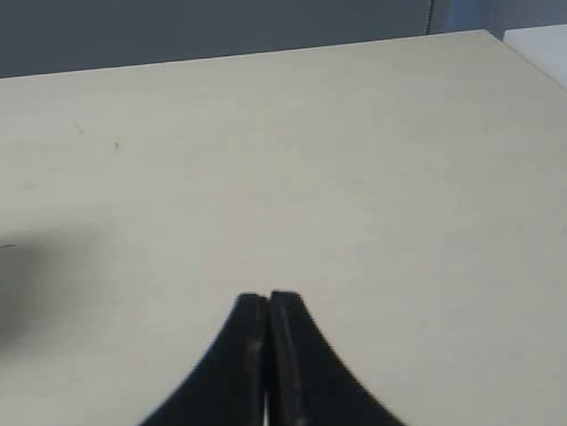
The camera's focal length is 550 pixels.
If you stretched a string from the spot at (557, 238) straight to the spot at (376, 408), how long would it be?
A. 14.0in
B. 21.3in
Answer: A
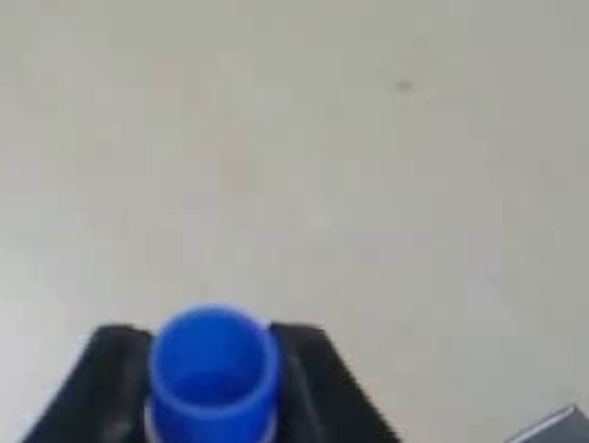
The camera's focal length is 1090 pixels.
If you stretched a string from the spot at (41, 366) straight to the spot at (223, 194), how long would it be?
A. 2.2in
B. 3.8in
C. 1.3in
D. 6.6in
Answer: B
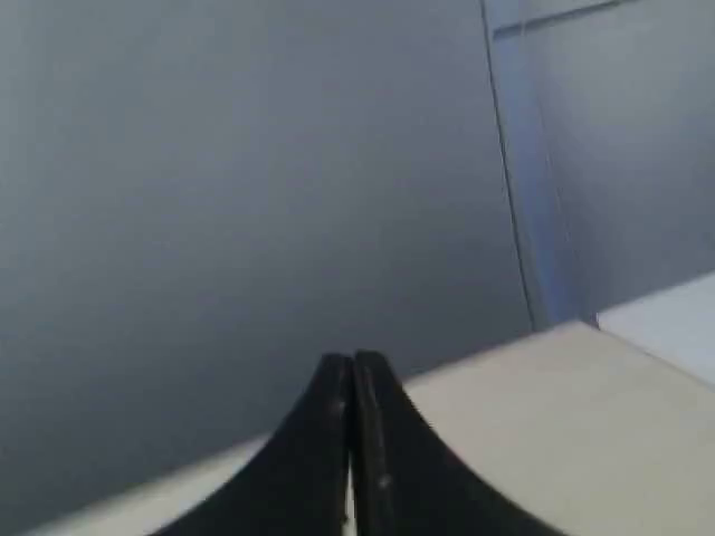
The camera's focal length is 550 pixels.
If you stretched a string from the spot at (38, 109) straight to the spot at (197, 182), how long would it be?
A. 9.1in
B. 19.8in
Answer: A
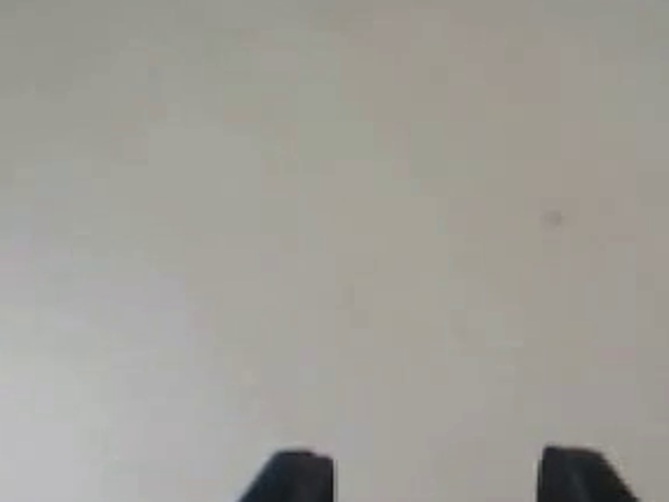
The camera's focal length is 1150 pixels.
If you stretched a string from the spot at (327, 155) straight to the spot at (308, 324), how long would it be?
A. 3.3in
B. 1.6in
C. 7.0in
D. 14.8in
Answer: A
